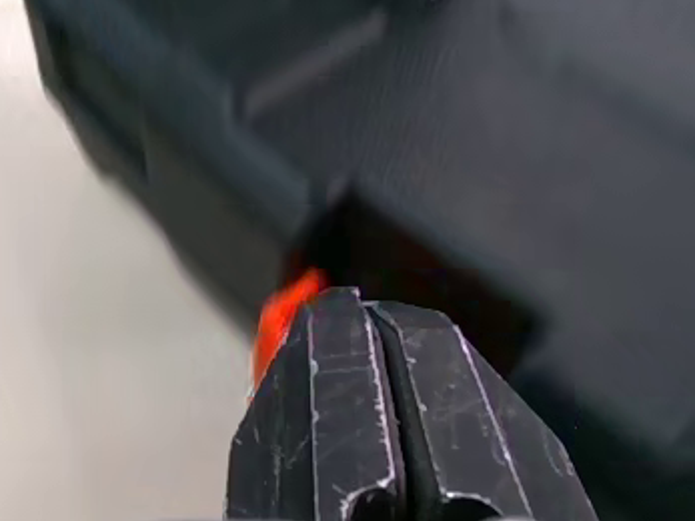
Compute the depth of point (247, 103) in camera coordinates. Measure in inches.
5.3 inches
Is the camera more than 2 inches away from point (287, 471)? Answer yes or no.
Yes
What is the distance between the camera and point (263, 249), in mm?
130 millimetres
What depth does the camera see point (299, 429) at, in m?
0.068 metres
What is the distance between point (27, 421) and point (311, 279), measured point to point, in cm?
7.8 centimetres
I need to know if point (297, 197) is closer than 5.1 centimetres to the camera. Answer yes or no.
No
